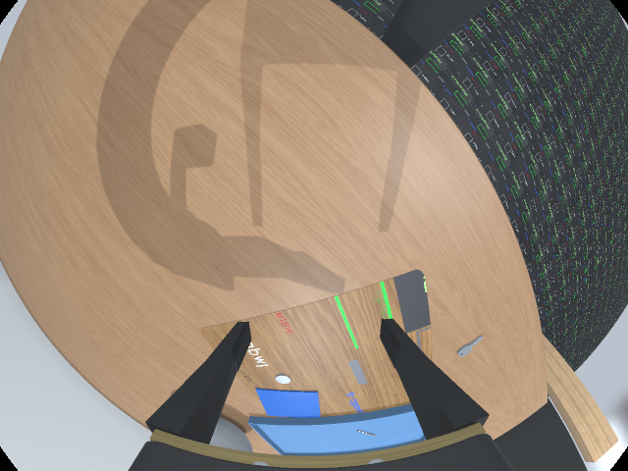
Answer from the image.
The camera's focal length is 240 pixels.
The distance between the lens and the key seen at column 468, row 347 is 23 cm.
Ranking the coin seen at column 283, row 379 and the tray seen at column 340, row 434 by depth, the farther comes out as the tray.
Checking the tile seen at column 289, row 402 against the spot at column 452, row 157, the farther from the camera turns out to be the tile seen at column 289, row 402.
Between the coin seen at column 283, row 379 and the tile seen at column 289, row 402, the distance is 6 cm.
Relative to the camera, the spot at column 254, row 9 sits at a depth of 12 cm.
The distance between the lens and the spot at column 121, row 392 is 36 cm.
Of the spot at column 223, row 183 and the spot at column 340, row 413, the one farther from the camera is the spot at column 340, row 413.
